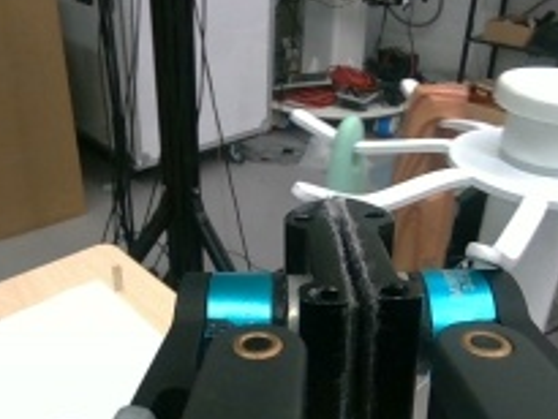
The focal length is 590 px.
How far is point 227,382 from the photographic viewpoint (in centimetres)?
6.2

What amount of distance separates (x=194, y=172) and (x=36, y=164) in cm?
72.9

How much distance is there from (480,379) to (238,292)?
0.037 metres

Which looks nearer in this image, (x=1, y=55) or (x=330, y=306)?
(x=330, y=306)

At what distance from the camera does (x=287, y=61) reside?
3144mm

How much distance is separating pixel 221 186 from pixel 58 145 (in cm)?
68.7

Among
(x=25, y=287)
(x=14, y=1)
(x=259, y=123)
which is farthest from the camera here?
(x=259, y=123)

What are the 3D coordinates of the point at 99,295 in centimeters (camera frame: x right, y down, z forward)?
(-23.0, 11.0, 75.2)

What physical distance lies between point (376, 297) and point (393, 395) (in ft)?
0.048

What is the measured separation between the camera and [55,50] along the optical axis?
193.0 centimetres

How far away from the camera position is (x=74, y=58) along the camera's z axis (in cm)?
237.7

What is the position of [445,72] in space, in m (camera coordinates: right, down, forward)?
(0.929, -0.767, 3.339)

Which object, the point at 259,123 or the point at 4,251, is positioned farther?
the point at 259,123

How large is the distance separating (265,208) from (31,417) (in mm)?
1772

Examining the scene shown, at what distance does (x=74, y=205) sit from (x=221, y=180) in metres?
0.626

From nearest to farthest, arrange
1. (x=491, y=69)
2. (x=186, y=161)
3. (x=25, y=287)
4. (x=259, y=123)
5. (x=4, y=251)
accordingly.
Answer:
(x=25, y=287) → (x=186, y=161) → (x=4, y=251) → (x=259, y=123) → (x=491, y=69)

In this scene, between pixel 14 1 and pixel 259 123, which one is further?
pixel 259 123

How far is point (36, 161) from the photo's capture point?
202.5cm

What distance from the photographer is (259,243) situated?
2.100 meters

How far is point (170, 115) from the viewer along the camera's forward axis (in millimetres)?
1519

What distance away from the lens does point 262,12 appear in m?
2.500

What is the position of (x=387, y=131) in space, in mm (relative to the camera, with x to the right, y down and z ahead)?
(543, -385, 2971)

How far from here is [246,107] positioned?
2.643 m
